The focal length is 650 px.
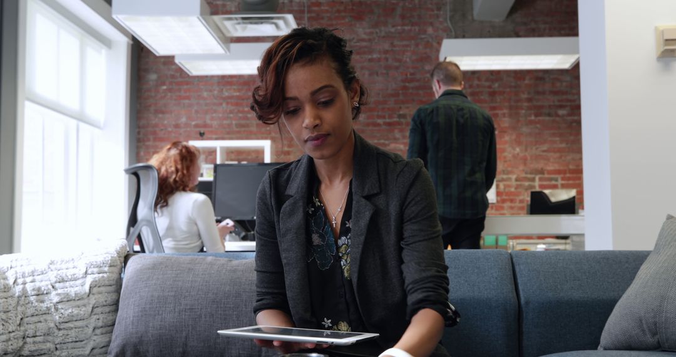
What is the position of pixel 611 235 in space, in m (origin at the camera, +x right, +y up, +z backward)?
(1.15, -0.24, -2.73)

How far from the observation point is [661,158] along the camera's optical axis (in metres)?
2.70

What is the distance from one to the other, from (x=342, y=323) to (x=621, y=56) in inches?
78.1

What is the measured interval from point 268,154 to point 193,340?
5180mm

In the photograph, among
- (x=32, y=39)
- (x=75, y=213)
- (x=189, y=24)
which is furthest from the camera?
(x=75, y=213)

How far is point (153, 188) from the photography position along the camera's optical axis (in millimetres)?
3566

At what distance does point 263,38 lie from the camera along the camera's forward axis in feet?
24.0

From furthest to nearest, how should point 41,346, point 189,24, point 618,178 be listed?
point 189,24 → point 618,178 → point 41,346

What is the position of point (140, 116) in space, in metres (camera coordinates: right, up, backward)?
(-2.29, 0.72, -7.51)

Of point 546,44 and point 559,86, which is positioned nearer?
point 546,44

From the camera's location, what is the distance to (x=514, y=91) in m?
7.12

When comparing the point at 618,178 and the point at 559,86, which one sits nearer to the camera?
the point at 618,178

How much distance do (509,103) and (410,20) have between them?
1.45 metres

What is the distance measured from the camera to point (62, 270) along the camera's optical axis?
2119mm

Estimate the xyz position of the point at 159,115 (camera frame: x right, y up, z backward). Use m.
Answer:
(-2.06, 0.73, -7.50)

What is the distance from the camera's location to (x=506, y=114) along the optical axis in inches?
280

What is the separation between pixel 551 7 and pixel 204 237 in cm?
515

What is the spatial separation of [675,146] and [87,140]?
6006 mm

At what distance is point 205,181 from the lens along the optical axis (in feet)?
16.9

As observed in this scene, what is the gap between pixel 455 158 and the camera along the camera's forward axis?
3393 millimetres

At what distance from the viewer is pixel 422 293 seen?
1.28 m

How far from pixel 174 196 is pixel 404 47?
4.25 m

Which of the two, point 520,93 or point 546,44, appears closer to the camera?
point 546,44
